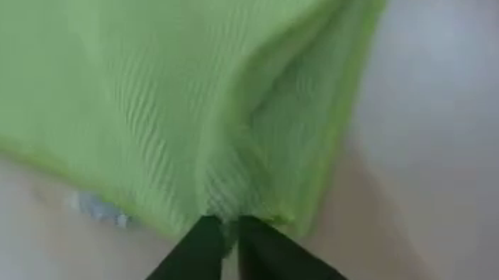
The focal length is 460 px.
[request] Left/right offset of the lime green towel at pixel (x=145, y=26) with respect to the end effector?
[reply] left: 2.2 centimeters
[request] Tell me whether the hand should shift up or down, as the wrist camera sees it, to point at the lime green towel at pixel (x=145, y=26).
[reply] up
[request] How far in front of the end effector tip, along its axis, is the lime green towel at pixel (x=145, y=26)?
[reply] approximately 4.3 centimeters
